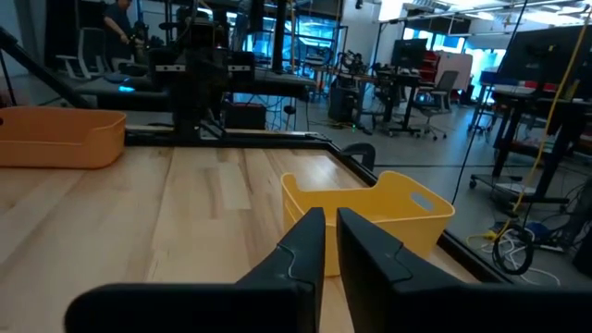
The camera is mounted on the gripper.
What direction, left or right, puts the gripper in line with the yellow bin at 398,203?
right
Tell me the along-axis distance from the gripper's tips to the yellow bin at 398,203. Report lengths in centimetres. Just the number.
31.4
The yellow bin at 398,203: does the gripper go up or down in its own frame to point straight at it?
down
